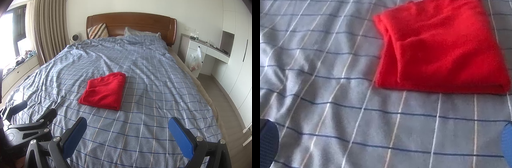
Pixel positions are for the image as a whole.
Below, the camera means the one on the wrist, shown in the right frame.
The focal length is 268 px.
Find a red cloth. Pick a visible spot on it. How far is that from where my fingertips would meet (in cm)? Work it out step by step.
Where the fingertips would meet: pixel (387, 114), depth ≈ 13.1 cm
Red cloth: pixel (442, 43), depth ≈ 37.3 cm
Forward = object depth − fingertip depth = 37.3 − 13.1 = 24.2 cm
Right of the fingertips ≈ 7.7 cm
Down from the fingertips ≈ -3.8 cm
Distance = √(forward² + right² + down²) = √(24.2² + 7.7² + (-3.8)²) = 25.7 cm
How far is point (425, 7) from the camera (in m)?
0.483
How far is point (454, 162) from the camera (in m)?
0.267
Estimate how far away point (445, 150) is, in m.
0.280
